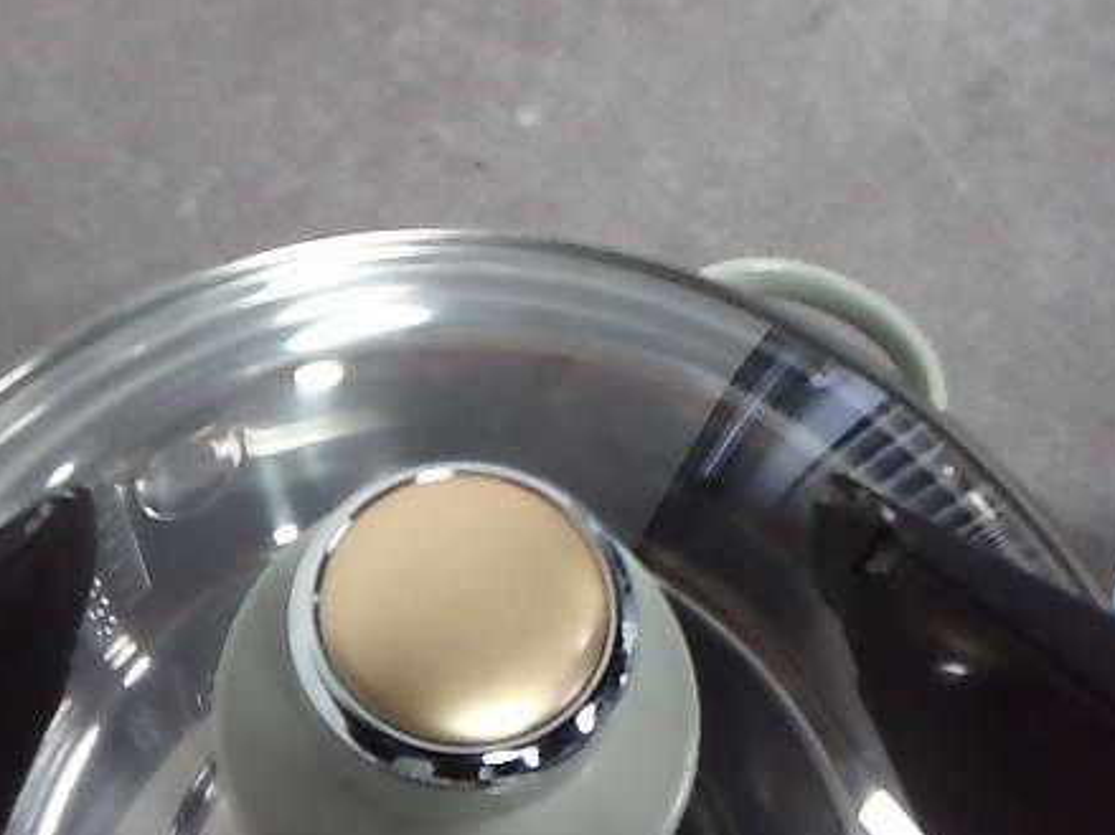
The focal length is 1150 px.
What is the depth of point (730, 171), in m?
0.494
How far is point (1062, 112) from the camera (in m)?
0.522
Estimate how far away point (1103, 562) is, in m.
0.373
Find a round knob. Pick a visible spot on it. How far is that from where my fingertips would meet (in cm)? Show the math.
Where the fingertips would meet: at (457, 518), depth ~ 13.3 cm
Round knob: at (460, 623), depth ~ 15.4 cm
Ahead = object depth - fingertip depth = 15.4 - 13.3 = 2.1 cm
Right of the fingertips ~ 0.0 cm
Down from the fingertips ~ 1.8 cm
Total distance = sqrt(ahead**2 + right**2 + down**2) = sqrt(2.1**2 + 0.0**2 + 1.8**2) = 2.8 cm
